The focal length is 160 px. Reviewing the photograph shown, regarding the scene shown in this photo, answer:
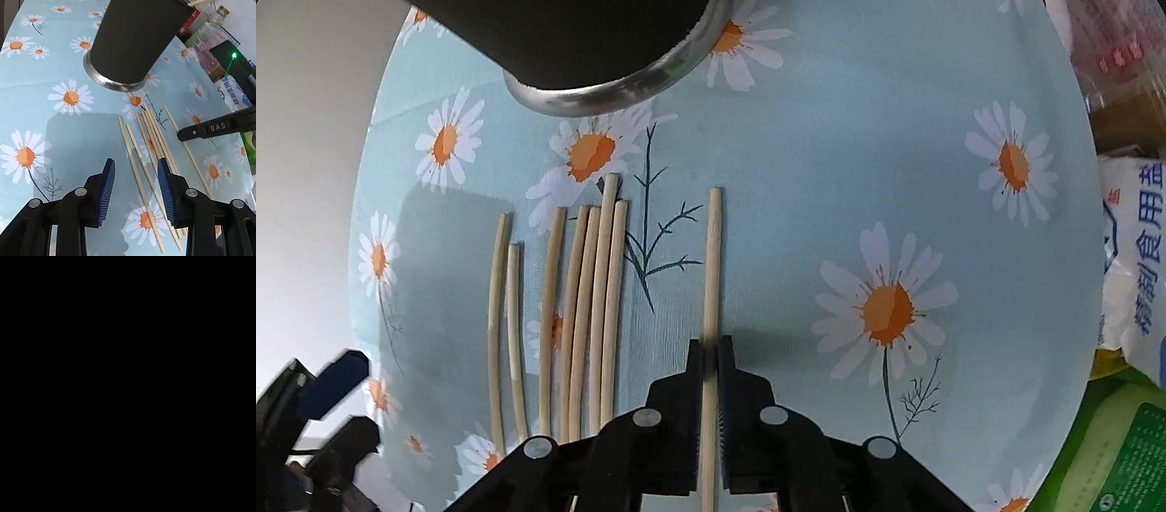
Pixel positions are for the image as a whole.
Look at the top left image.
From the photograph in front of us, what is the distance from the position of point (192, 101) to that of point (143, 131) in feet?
0.525

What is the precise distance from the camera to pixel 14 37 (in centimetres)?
20.3

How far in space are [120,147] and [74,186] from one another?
0.075 m

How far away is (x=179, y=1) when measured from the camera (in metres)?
0.123

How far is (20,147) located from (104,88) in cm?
14.6

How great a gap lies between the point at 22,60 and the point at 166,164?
0.822ft

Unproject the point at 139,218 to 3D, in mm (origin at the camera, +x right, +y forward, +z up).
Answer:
(12, 163, -106)

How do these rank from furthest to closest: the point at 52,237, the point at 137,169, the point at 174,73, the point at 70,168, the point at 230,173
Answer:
the point at 174,73, the point at 230,173, the point at 137,169, the point at 70,168, the point at 52,237

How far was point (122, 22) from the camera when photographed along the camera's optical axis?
0.517 feet

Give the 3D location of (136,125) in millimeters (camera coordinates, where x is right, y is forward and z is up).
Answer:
(12, 225, 4)

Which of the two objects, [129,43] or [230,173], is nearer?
[129,43]

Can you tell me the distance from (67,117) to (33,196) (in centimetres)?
10.3

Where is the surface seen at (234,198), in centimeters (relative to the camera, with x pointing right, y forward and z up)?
(20.8, 23.8, -14.3)

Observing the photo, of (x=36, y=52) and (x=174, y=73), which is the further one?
(x=174, y=73)

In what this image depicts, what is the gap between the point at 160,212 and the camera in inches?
6.91

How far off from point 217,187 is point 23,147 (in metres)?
0.297

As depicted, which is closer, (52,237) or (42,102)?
(52,237)

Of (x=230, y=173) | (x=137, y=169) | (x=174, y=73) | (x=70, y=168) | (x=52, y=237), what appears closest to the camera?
(x=52, y=237)

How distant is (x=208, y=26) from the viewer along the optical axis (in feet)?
1.071

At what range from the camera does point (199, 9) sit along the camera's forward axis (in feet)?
1.124

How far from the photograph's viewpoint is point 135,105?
0.243 m

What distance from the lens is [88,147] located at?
0.596 ft

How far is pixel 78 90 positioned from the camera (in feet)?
0.697
